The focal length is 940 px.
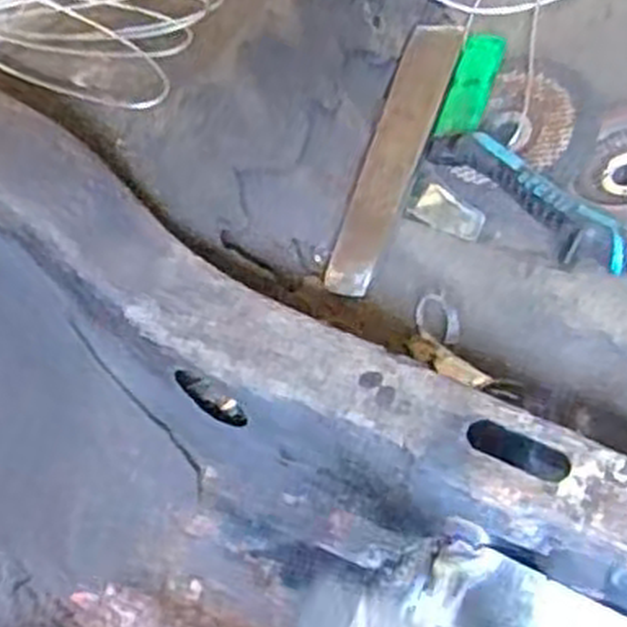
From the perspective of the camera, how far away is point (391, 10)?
0.539 metres

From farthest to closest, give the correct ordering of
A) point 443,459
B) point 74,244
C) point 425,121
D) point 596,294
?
point 425,121
point 596,294
point 74,244
point 443,459

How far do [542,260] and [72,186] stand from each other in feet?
0.745

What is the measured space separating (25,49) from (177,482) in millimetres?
218

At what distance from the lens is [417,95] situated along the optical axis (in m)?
0.512

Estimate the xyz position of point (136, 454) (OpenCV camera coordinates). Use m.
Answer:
(-0.079, 0.064, 0.431)

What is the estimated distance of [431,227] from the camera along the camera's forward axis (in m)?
0.487

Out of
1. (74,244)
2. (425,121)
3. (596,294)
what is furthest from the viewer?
(425,121)

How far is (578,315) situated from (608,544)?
0.137 m

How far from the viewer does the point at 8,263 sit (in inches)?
15.72

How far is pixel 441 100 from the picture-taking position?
50.8 cm

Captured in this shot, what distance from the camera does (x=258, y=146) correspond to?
0.480m

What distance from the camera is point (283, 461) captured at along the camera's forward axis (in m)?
0.427

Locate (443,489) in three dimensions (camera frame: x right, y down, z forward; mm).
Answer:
(49, 67, 353)

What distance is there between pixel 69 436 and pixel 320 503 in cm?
11.4

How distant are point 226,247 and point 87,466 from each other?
0.407 ft

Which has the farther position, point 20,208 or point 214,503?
point 214,503

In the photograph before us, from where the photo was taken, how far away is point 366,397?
0.371m

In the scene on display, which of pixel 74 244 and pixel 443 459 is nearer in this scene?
pixel 443 459

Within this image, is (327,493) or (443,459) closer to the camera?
(443,459)

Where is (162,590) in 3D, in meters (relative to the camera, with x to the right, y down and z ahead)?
(-0.069, 0.127, 0.438)

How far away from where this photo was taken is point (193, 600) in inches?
17.29

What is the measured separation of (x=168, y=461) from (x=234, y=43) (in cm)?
20.9
